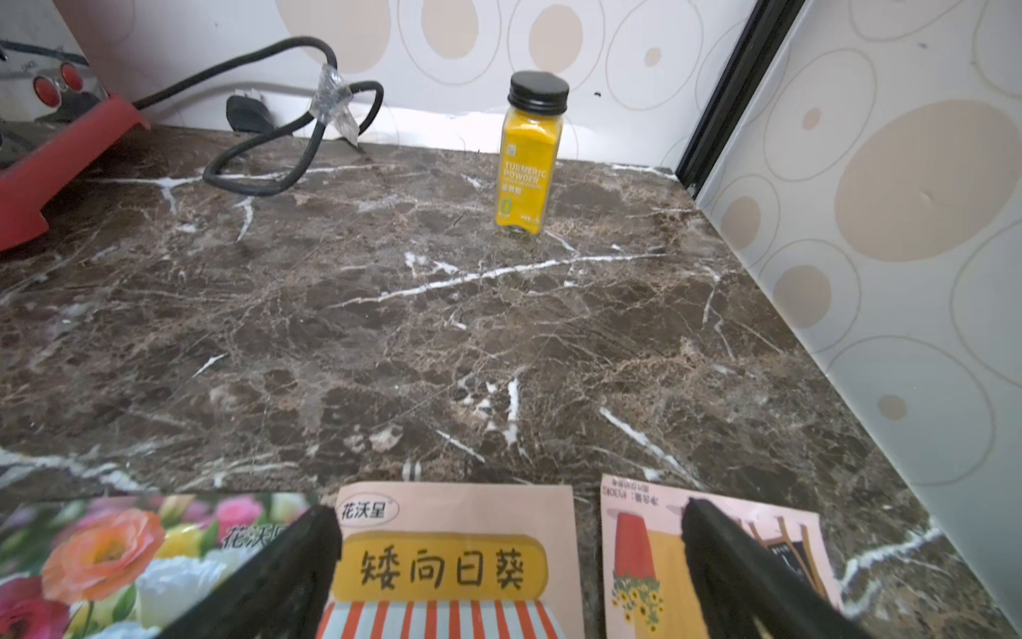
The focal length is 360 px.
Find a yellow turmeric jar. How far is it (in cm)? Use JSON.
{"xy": [528, 160], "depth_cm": 26.6}
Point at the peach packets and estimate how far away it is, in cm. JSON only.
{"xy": [453, 553], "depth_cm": 15.5}
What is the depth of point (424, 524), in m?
0.161
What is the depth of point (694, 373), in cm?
24.4
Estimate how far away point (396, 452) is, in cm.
18.5
